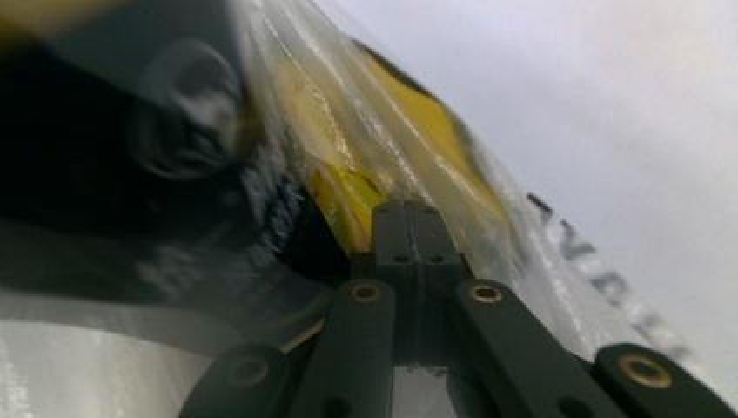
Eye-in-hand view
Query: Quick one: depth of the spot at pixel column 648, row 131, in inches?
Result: 5.4in
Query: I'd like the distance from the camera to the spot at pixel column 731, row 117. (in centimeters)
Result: 13.4cm
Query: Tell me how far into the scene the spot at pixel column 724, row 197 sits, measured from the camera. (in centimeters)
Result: 12.2cm
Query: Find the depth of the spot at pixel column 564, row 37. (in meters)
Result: 0.163m
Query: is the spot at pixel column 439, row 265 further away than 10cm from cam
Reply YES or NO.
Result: NO
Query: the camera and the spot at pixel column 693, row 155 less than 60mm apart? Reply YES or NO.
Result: NO
